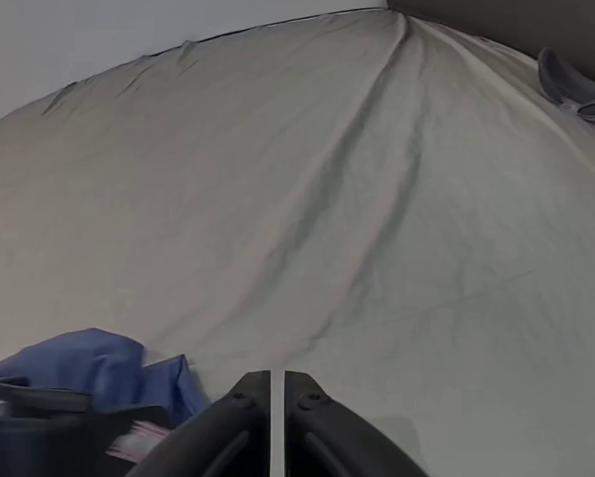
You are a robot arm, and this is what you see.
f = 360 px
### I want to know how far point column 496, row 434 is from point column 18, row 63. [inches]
About 67.1 inches.

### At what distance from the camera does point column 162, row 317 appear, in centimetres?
The depth is 32.0 centimetres.

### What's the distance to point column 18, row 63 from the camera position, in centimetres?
About 101.5 centimetres.

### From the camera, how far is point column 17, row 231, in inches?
Looks like 18.6 inches.

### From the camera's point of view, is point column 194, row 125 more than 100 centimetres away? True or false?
false

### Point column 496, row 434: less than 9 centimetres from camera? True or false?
false

